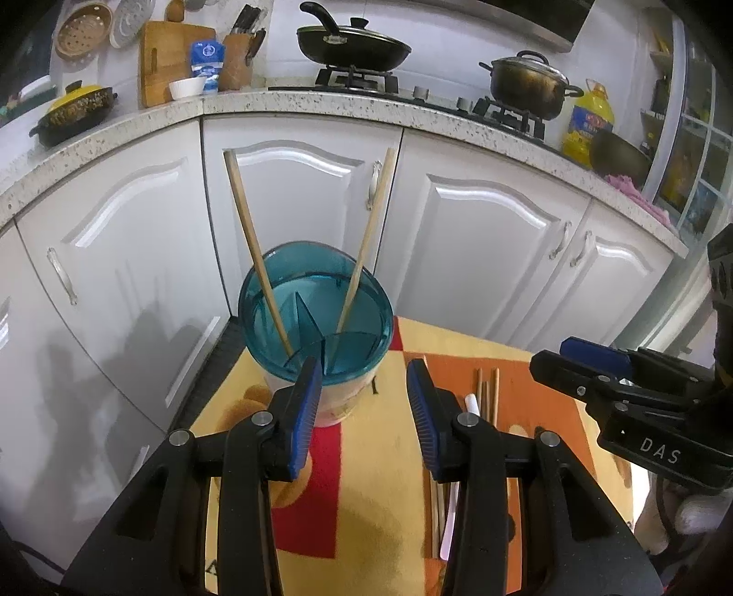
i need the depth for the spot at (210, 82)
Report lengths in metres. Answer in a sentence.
The depth of the spot at (210, 82) is 0.561 m.

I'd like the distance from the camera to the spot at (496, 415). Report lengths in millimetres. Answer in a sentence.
Looking through the camera, the spot at (496, 415) is about 292 mm away.

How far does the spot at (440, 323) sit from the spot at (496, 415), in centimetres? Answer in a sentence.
As the crow flies, the spot at (496, 415) to the spot at (440, 323) is 49.2 cm.

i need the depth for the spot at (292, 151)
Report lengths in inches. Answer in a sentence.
From the lens, the spot at (292, 151) is about 20.2 in away.

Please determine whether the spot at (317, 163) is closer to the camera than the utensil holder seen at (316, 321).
No

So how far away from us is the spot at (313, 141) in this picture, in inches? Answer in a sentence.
The spot at (313, 141) appears at a camera distance of 19.4 in.

